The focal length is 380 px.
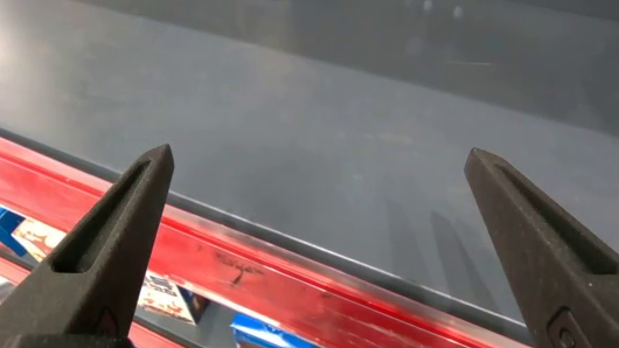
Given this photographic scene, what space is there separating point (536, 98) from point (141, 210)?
216 millimetres

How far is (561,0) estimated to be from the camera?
0.974 ft

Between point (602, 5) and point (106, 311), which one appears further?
point (602, 5)

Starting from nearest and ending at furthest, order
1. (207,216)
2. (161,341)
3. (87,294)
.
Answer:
1. (87,294)
2. (207,216)
3. (161,341)

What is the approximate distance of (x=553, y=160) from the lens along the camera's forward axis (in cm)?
19.0

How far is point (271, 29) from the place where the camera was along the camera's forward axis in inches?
9.87

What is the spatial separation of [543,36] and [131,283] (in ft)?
0.97

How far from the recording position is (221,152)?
0.19 m

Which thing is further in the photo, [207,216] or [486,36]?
[486,36]

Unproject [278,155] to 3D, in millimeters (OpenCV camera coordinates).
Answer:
(-15, -9, 188)

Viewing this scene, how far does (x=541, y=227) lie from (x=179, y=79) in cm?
19.6

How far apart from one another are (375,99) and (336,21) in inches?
3.09

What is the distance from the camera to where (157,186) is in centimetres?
10.6

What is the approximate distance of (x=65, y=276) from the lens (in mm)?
72

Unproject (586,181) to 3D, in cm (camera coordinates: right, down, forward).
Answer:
(13.0, 0.4, 18.1)

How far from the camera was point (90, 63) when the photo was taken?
22.7 centimetres

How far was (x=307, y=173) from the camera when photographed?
0.18 meters
